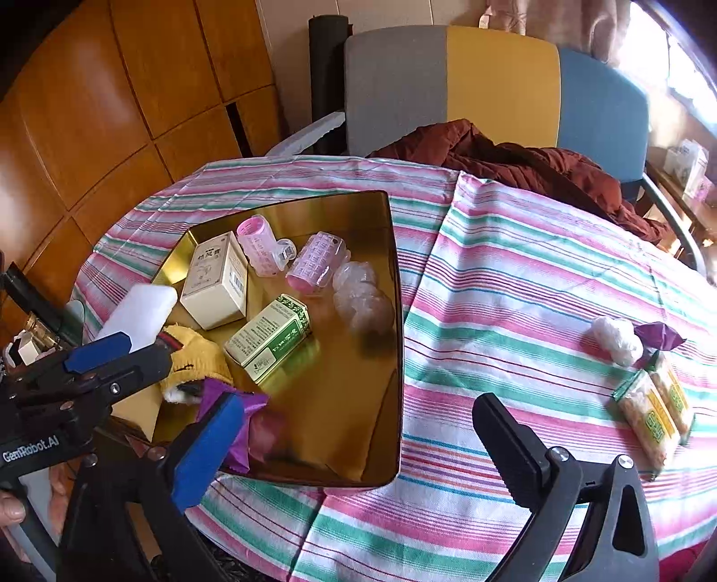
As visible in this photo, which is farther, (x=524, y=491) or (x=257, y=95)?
(x=257, y=95)

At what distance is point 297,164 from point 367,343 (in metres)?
0.438

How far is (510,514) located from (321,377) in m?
0.180

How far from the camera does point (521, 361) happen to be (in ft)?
0.647

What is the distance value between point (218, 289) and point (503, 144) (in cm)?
60.5

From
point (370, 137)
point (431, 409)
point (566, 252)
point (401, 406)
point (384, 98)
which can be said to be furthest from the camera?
point (370, 137)

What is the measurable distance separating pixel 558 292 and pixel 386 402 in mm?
213

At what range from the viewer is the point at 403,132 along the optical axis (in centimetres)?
80.3

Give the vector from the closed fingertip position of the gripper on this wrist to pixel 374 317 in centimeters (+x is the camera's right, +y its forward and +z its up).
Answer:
(1.2, 7.6, 3.4)

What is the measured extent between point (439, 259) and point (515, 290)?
0.085 m

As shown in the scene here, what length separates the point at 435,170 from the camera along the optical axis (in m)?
0.400

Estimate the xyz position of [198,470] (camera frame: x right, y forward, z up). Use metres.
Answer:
(-0.051, 0.067, -0.051)

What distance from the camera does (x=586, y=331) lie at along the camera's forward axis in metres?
0.203

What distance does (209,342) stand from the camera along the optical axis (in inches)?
8.63

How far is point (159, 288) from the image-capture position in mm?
215

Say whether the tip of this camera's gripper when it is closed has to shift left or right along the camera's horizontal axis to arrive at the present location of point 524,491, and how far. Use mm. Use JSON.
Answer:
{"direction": "right", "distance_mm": 51}

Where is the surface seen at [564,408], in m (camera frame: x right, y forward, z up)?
(0.167, 0.166, -0.076)

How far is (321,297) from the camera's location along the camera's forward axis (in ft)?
0.872

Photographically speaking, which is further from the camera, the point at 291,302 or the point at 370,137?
the point at 370,137

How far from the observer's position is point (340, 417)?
0.641 ft

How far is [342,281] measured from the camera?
0.743 ft

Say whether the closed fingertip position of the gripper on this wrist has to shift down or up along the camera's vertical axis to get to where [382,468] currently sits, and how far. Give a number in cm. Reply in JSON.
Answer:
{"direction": "down", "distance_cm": 6.9}

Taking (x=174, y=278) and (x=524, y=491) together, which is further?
(x=174, y=278)

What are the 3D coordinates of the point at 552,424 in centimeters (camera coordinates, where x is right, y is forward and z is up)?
(15.1, 16.1, -8.5)

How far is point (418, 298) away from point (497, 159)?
0.426 m

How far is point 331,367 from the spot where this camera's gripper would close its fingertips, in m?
0.094

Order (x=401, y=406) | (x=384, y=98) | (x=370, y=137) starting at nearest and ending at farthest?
(x=401, y=406), (x=384, y=98), (x=370, y=137)
